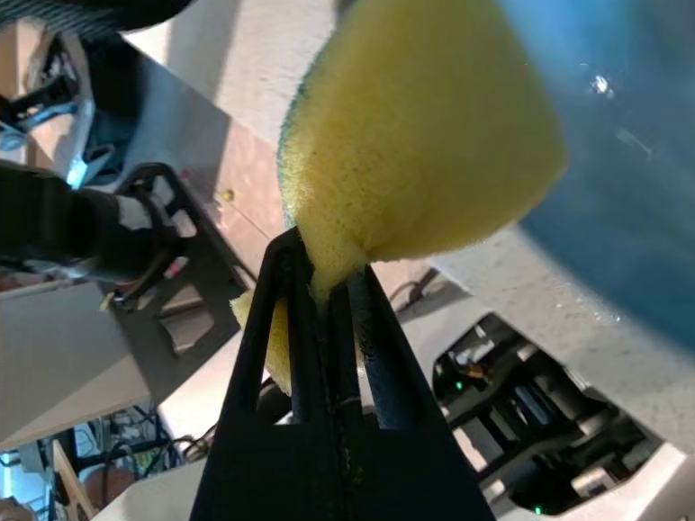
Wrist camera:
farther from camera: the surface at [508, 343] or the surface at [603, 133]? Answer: The surface at [508, 343].
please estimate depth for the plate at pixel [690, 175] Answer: 27.7 cm.
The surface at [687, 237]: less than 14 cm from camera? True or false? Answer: False.
